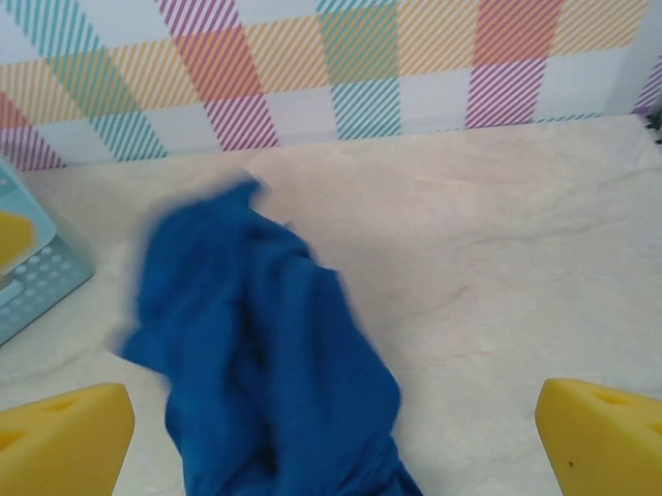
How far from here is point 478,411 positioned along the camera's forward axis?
334 millimetres

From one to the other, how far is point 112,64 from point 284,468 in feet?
1.662

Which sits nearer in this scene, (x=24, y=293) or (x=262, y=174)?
(x=24, y=293)

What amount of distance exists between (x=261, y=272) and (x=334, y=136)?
0.350 meters

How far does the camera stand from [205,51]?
1.596 feet

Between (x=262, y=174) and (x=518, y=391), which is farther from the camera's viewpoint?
(x=262, y=174)

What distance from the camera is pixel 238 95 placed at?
1.749 feet

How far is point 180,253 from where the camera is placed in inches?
11.18

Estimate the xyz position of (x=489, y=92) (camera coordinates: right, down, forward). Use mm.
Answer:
(209, -201, 516)

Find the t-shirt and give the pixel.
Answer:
[259,352]

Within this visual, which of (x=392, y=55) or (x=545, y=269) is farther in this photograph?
(x=392, y=55)

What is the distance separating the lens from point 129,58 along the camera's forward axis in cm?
49.7

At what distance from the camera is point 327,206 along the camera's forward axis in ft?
1.636

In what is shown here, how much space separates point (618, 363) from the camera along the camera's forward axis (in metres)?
0.338

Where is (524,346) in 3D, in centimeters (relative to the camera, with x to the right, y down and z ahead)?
(17.7, 8.7, 35.9)

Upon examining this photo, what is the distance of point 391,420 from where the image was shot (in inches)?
11.53

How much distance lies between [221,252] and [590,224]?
1.236 ft

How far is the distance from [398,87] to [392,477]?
1.429ft
